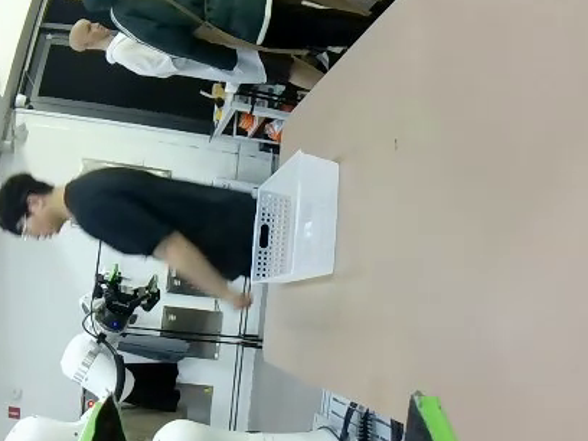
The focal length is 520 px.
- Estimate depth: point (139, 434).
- 12.0 ft
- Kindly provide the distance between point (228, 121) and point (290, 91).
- 1.8 ft
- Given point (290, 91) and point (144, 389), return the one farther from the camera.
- point (144, 389)
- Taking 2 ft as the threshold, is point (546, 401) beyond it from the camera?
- no
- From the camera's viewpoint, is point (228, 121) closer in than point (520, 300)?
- no
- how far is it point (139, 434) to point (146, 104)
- 8.8 ft
